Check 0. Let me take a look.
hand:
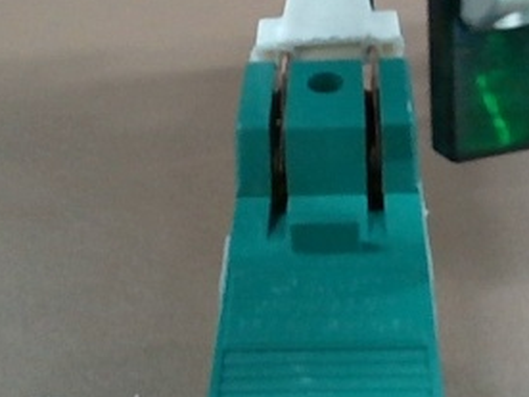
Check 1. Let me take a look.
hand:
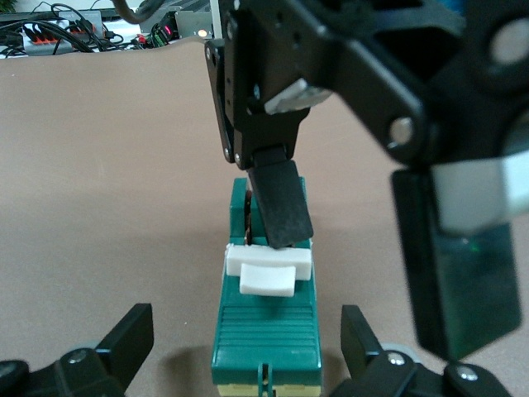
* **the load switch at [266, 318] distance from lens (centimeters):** 13.4
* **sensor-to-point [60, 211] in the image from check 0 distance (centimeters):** 22.4
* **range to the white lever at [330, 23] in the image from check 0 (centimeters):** 19.0
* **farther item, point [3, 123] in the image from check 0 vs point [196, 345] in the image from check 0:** point [3, 123] in the image from check 0
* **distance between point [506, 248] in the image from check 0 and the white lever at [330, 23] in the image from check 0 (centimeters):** 7.5
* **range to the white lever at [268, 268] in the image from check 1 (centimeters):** 14.1
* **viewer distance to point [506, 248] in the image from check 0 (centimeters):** 19.3
